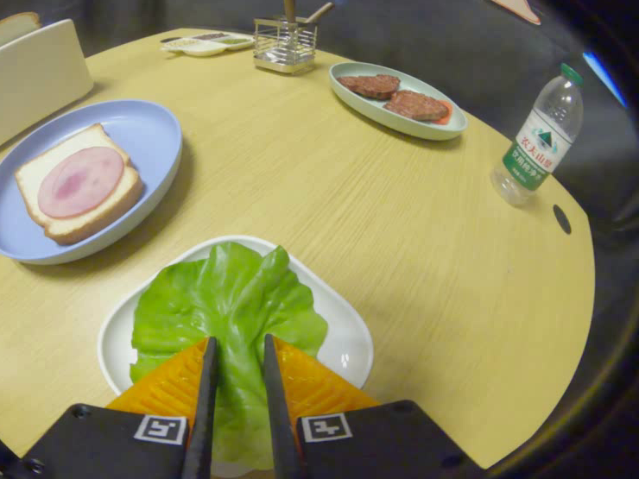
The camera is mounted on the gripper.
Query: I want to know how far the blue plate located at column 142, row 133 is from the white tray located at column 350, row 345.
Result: About 0.281 metres
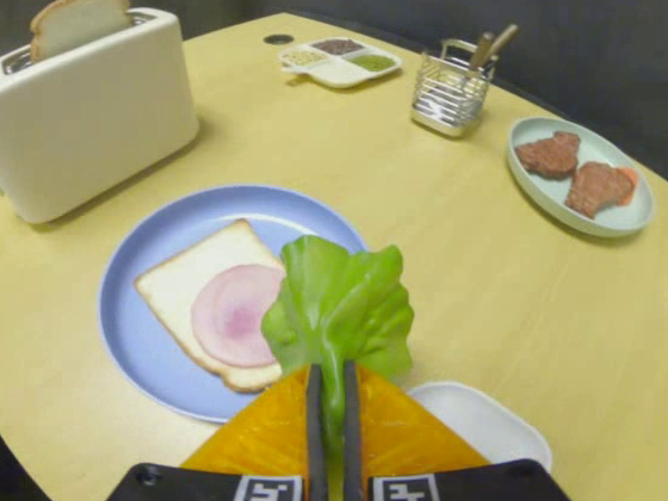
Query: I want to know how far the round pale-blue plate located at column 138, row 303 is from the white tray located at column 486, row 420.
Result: About 0.274 metres
